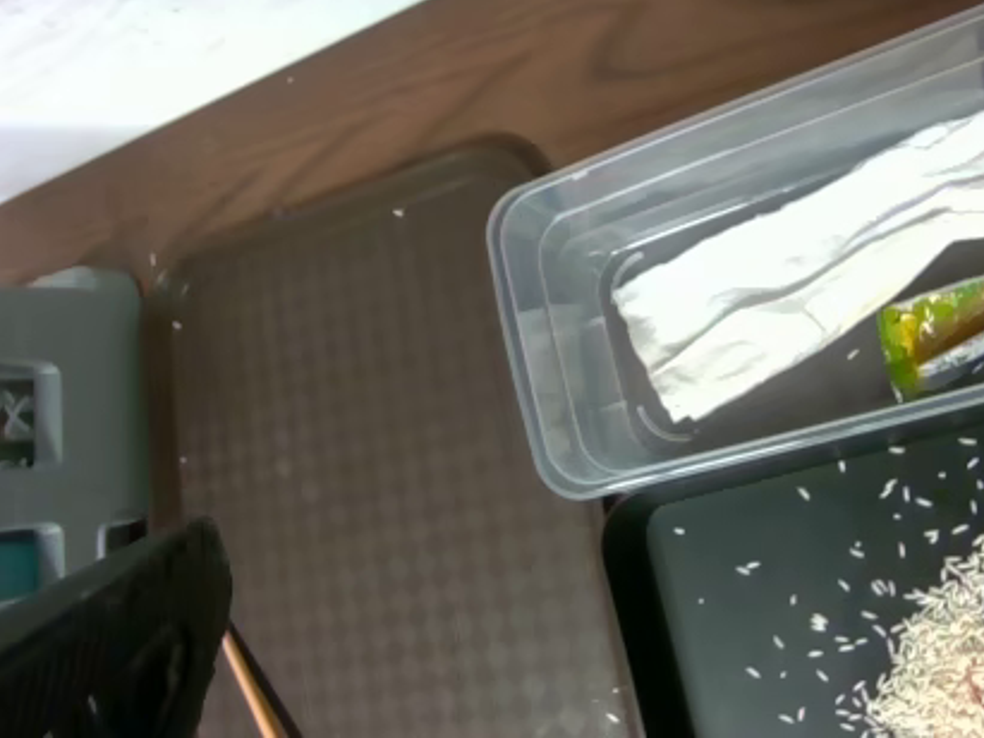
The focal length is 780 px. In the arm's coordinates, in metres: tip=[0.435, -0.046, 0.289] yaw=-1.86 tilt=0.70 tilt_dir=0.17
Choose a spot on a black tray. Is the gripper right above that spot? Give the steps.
Black tray: at (707, 614)
Spot straight below the gripper: (819, 489)
Gap right in the image ≈ -0.054 m
Gap up in the image ≈ -0.060 m
Image right, in the arm's axes = (cos(yaw), sin(yaw)) = (cos(-1.86), sin(-1.86)) = (-0.285, -0.958)
Image up, in the arm's axes = (-sin(yaw), cos(yaw)) = (0.958, -0.285)
Move = gap right * image right + gap up * image up = -0.054 * (-0.285, -0.958) + (-0.060) * (0.958, -0.285) = (-0.042, 0.069) m
New position = tip + move = (0.435, -0.046) + (-0.042, 0.069) = (0.393, 0.023) m
Length of the move = sqrt((-0.042)^2 + 0.069^2) = 0.081 m
Lined up (within 0.02 m)? 0.081 >= 0.02, so no
